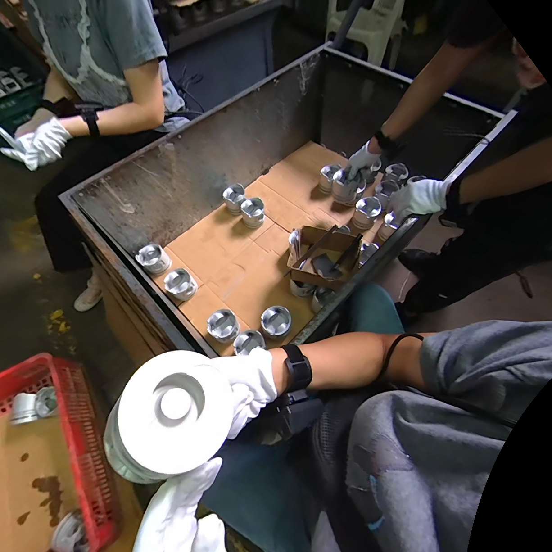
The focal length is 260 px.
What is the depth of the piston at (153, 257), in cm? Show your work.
Edge pixels: (143, 247), (164, 272)
Real size ≈ 12.5 cm
Size in pixels = sqrt((164 - 143)^2 + (272 - 247)^2) = 33 px
Depth = focal length * real size / size in pixels = 260 * 12.5 / 33 = 98.5 cm
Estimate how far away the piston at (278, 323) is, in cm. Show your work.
Edge pixels: (275, 305), (275, 338)
Real size ≈ 10.6 cm
Size in pixels = 338 - 305 = 33 px
Depth = focal length * real size / size in pixels = 260 * 10.6 / 33 = 83.5 cm
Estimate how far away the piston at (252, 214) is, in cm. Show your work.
Edge pixels: (252, 197), (252, 228)
Real size ≈ 12.7 cm
Size in pixels = 228 - 197 = 31 px
Depth = focal length * real size / size in pixels = 260 * 12.7 / 31 = 106.5 cm
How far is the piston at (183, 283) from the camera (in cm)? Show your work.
Edge pixels: (167, 274), (194, 294)
Real size ≈ 11.8 cm
Size in pixels = sqrt((194 - 167)^2 + (294 - 274)^2) = 34 px
Depth = focal length * real size / size in pixels = 260 * 11.8 / 34 = 90.2 cm
